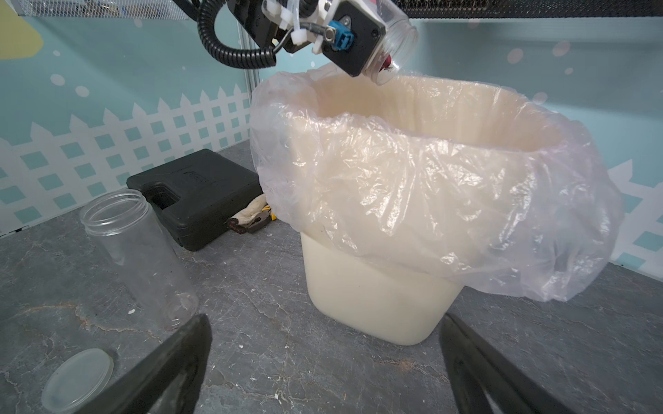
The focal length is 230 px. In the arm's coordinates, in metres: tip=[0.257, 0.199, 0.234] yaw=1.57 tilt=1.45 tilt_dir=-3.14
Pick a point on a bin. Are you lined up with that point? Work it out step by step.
Bin: pixel (377, 305)
Going straight down, the gripper lands: below the picture
Error right in the picture ≈ 0.056 m
Error up in the picture ≈ 0.104 m
Picture right, in the arm's axes = (cos(yaw), sin(yaw)) = (cos(1.57), sin(1.57)) = (0.001, 1.000)
Picture up, in the arm's axes = (-sin(yaw), cos(yaw)) = (-1.000, 0.001)
Move = error right × picture right + error up × picture up = 0.056 × (0.001, 1.000) + 0.104 × (-1.000, 0.001) = (-0.104, 0.056) m
Target = tip + move = (0.257, 0.199) + (-0.104, 0.056) = (0.153, 0.255) m
Length of the move = √((-0.104)² + 0.056²) = 0.118 m
Lined up (within 0.02 m)? 0.118 ≥ 0.02, so no
